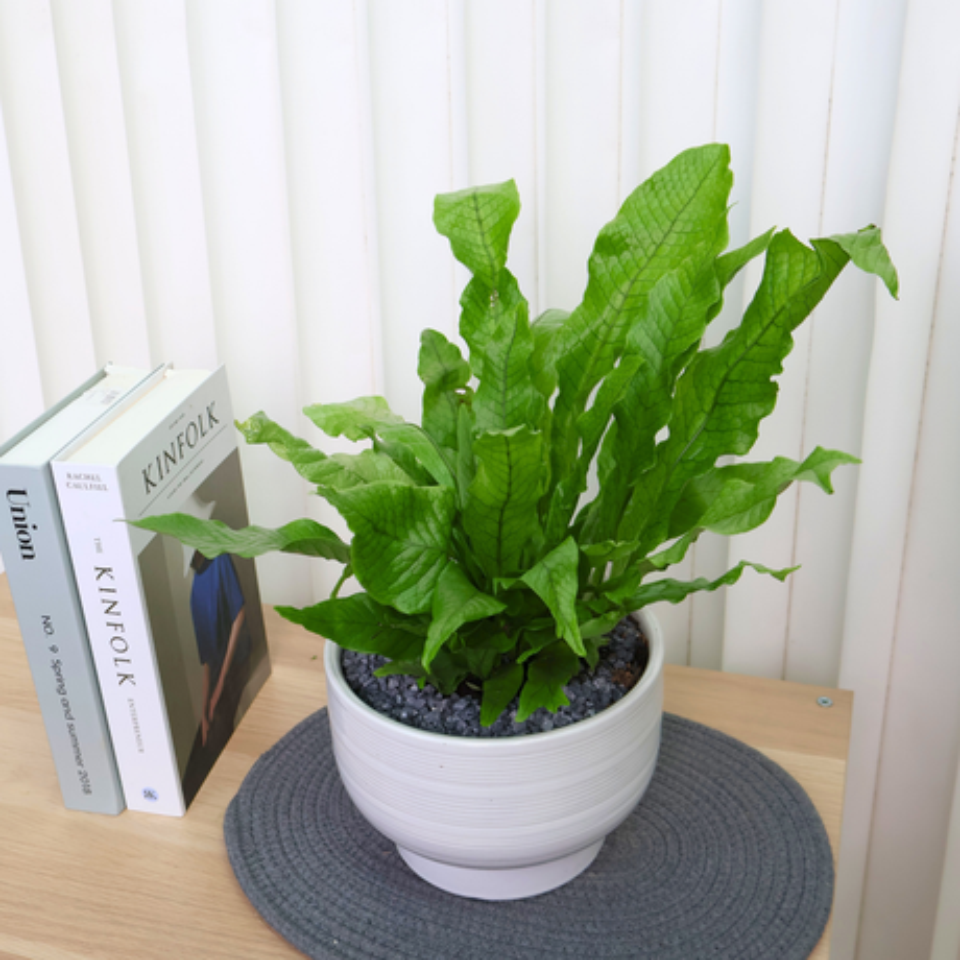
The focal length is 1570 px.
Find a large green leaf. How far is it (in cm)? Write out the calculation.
Position in the image: (635, 274)
Edges: (556, 478), (710, 145)
Size in the image = √((710 − 556)² + (478 − 145)²) = 367 px
Real size ≈ 20.4 cm
Distance from the camera = focal length × real size / size in the image = 1570 × 20.4 / 367 = 87.3 cm
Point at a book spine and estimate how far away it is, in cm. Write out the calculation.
Position in the image: (120, 637)
Edges: (82, 466), (161, 812)
Size in the image = √((161 − 82)² + (812 − 466)²) = 355 px
Real size ≈ 21.3 cm
Distance from the camera = focal length × real size / size in the image = 1570 × 21.3 / 355 = 94.2 cm
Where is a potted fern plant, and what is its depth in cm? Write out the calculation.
Position in the image: (531, 526)
Edges: (399, 846), (718, 145)
Size in the image = √((718 − 399)² + (846 − 145)²) = 770 px
Real size ≈ 41.8 cm
Distance from the camera = focal length × real size / size in the image = 1570 × 41.8 / 770 = 85.2 cm
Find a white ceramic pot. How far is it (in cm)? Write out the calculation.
Position in the image: (499, 785)
Edges: (353, 798), (650, 773)
Size in the image = √((650 − 353)² + (798 − 773)²) = 298 px
Real size ≈ 16.1 cm
Distance from the camera = focal length × real size / size in the image = 1570 × 16.1 / 298 = 84.8 cm
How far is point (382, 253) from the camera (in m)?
1.108
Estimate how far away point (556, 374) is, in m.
0.882
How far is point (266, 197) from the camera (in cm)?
111.3
